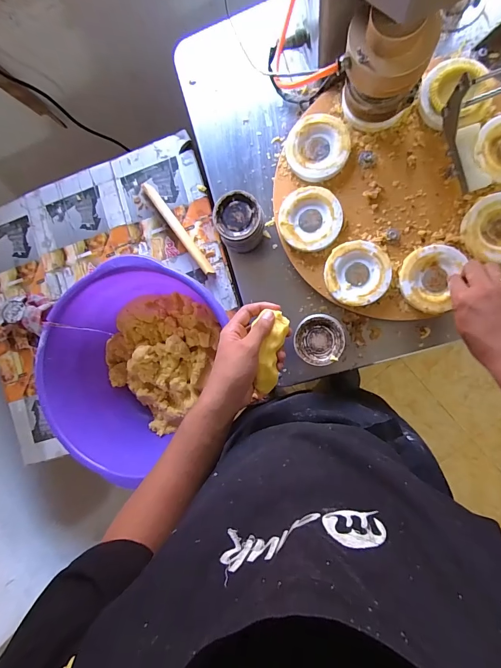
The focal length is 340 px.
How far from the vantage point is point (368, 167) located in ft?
1.780

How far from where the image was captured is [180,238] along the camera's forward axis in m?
0.675

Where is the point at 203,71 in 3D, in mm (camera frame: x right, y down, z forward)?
(-88, -486, 633)

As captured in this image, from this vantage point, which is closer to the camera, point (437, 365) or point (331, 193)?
point (331, 193)

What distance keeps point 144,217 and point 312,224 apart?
371mm

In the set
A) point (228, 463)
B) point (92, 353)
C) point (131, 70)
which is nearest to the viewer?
point (228, 463)

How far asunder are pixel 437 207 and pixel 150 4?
767 mm

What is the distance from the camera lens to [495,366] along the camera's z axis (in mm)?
405

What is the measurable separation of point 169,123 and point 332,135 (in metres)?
0.661

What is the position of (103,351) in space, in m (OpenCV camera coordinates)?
(-0.300, 0.035, 0.696)

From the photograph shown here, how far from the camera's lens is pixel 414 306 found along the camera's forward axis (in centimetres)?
52.1

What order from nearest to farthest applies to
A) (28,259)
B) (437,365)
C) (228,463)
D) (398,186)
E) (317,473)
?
(317,473)
(228,463)
(398,186)
(28,259)
(437,365)

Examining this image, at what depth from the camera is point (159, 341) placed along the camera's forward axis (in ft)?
2.143

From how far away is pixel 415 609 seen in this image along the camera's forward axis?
6.65 inches

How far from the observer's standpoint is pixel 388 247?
537 millimetres

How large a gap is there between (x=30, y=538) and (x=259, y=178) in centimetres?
97.3

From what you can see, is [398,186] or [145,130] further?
[145,130]

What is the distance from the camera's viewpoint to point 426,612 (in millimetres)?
170

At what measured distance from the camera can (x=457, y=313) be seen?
1.438 feet

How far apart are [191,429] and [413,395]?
3.761 ft

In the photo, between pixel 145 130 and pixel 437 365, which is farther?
pixel 437 365

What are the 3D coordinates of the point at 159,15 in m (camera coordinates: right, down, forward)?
(-0.207, -0.724, 0.777)

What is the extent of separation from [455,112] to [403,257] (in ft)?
0.640
